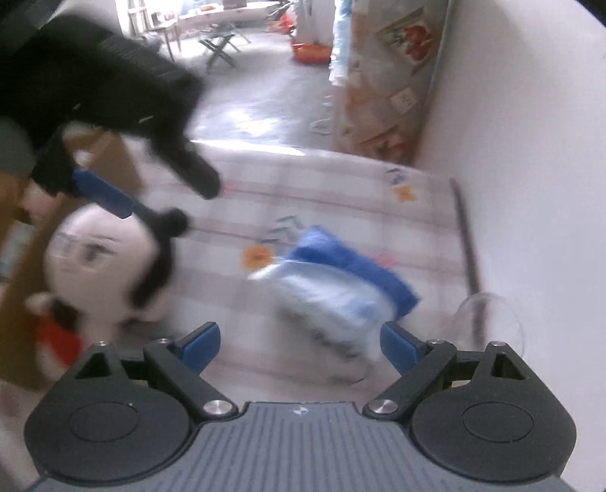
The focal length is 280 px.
Question: Work out how much farther the point at (453, 55) lies from the camera than the point at (486, 252) does.
Answer: 2.8 inches

Question: The point at (238, 147) is it farther from camera than the point at (261, 260)?
Answer: yes

Question: Estimate, in the real 3D scene, the distance from the point at (261, 260) to the point at (486, 252).
Answer: 10.7 inches

Question: Give me the range from the camera to the point at (459, 156).
Answer: 15.3 inches

Question: How far are the point at (288, 245) and the point at (453, 55) from each other?
Answer: 18.5 inches

